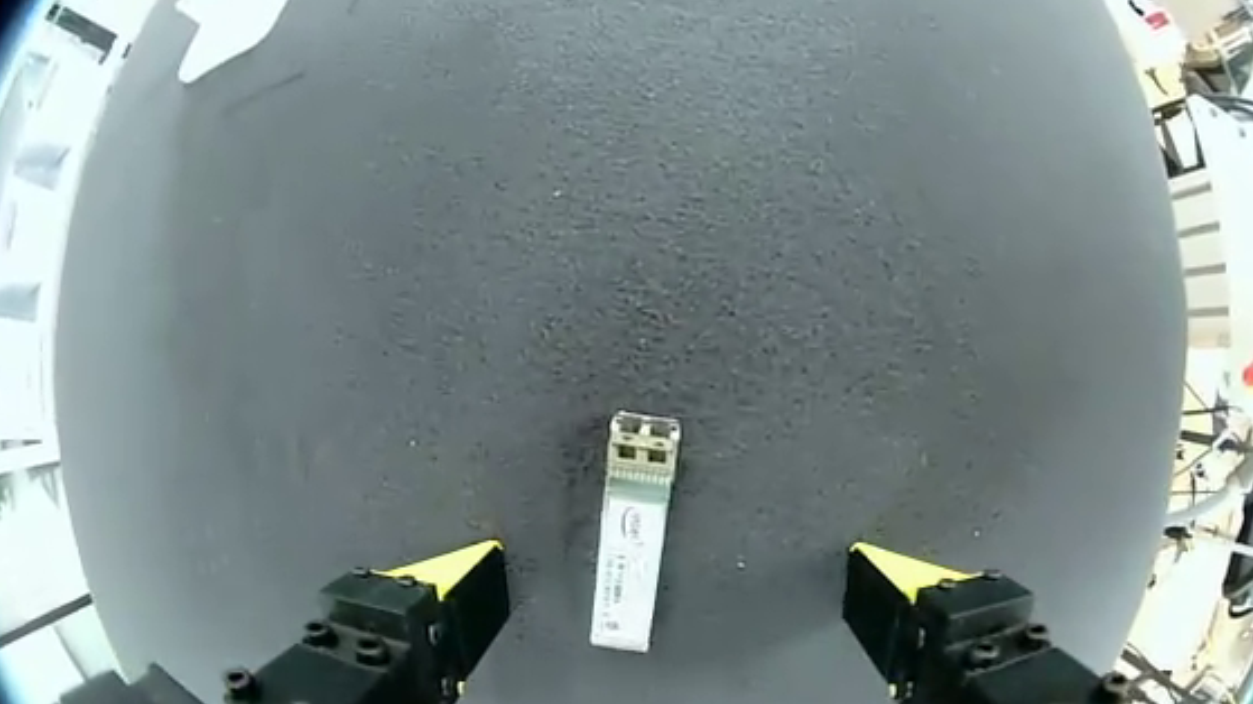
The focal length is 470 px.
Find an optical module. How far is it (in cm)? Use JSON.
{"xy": [633, 557], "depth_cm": 9.5}
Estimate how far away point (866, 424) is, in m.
0.10
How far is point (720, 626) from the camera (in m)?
0.10
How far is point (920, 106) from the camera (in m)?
0.10
